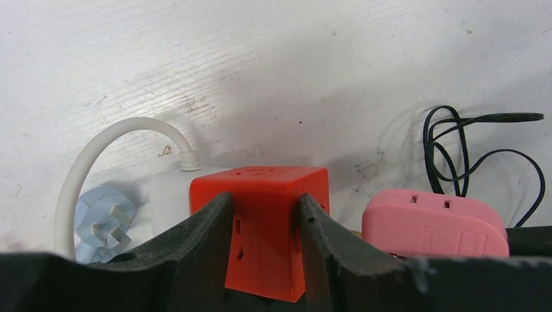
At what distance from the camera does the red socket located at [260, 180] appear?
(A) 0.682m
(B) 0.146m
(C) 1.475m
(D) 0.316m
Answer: B
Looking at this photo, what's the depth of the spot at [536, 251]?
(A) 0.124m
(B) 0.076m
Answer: A
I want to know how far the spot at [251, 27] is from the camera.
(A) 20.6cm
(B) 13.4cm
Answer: A
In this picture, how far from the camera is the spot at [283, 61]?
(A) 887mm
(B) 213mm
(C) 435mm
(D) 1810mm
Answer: B
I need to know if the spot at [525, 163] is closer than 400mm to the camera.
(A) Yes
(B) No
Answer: A
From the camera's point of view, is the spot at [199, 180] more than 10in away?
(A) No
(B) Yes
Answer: A
